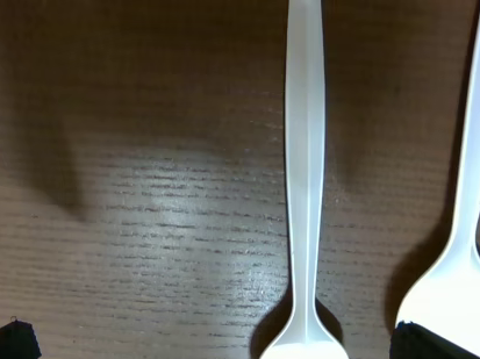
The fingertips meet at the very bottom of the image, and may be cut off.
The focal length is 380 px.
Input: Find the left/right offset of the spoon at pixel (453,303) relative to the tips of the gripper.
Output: right 8.9 centimetres
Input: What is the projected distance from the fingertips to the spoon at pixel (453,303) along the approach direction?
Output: 3.5 centimetres
